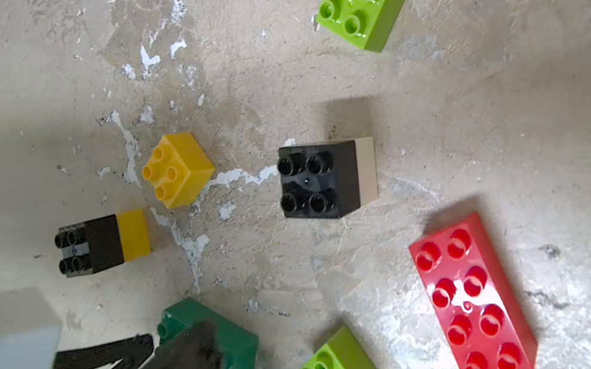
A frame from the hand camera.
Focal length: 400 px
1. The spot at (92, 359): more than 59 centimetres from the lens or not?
no
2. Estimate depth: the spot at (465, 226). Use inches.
Looking through the camera, the spot at (465, 226) is about 6.6 inches away.
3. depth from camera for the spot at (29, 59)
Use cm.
The distance from the camera to the spot at (29, 59) is 40.5 centimetres.
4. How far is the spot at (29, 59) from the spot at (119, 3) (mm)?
The straight-line distance between the spot at (29, 59) and the spot at (119, 3) is 129 millimetres.
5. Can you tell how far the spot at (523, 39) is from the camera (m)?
Seen from the camera, the spot at (523, 39) lies at a depth of 0.155 metres.
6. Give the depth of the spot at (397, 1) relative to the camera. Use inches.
The distance between the lens and the spot at (397, 1) is 7.2 inches.
